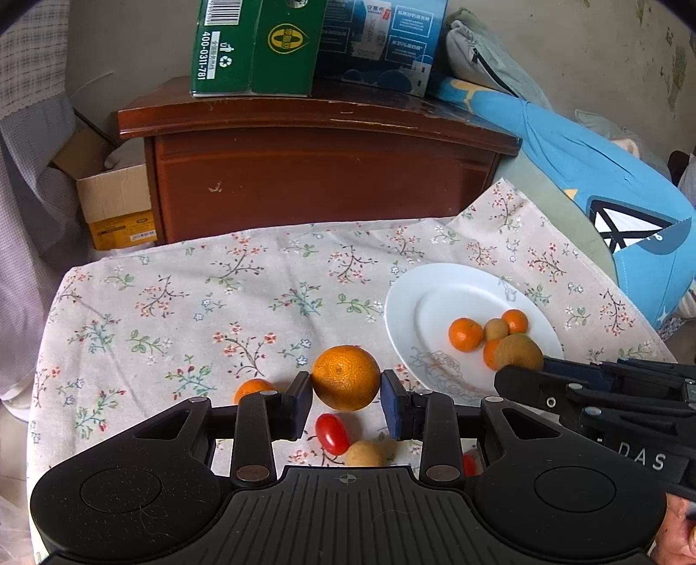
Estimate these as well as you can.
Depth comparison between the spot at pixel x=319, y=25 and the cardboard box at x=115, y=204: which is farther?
The cardboard box at x=115, y=204.
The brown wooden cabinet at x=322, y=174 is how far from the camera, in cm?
34.7 centimetres.
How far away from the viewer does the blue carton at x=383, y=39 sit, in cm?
42.2 centimetres.
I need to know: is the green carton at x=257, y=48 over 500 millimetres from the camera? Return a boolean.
False
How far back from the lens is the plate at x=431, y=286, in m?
0.353 metres.
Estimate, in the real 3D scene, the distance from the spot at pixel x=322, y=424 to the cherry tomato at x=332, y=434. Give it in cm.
0.9 centimetres.
